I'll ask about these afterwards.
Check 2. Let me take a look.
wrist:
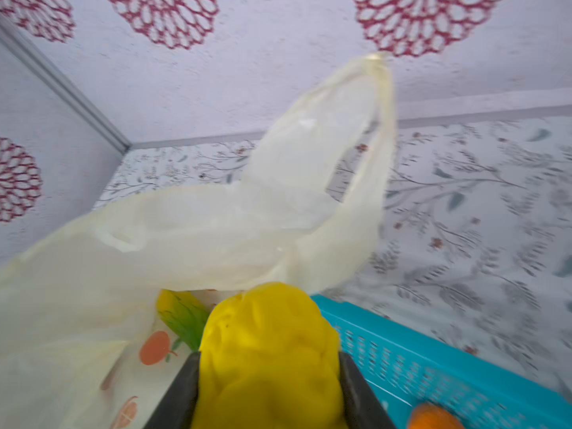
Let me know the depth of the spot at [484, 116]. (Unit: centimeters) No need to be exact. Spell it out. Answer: Forty-one centimetres
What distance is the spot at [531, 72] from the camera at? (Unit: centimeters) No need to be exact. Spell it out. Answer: Thirty-eight centimetres
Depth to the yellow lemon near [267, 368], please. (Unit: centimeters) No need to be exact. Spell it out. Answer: Eight centimetres
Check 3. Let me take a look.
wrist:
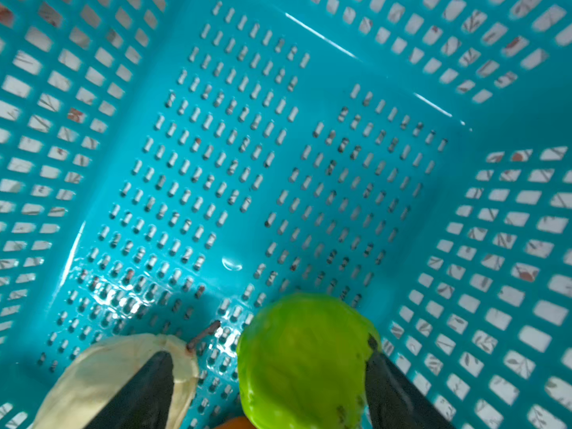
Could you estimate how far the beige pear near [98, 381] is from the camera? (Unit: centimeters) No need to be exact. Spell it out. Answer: Twelve centimetres
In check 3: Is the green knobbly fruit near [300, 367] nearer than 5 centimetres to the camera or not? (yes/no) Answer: No
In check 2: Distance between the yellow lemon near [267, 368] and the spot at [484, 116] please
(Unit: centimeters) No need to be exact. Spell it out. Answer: Forty-eight centimetres
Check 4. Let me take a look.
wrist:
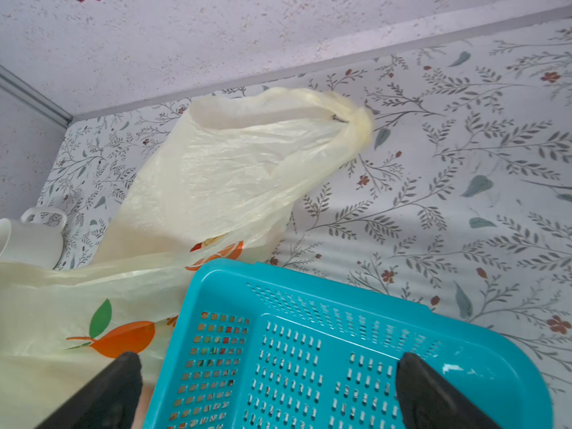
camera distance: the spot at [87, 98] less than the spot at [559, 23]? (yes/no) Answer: No
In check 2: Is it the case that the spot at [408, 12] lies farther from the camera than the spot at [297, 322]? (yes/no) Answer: Yes
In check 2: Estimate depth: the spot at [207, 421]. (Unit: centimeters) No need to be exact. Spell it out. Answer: Seven centimetres
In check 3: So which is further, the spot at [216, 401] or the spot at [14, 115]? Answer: The spot at [216, 401]
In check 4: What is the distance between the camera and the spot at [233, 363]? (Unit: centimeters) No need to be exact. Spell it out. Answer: Thirty centimetres
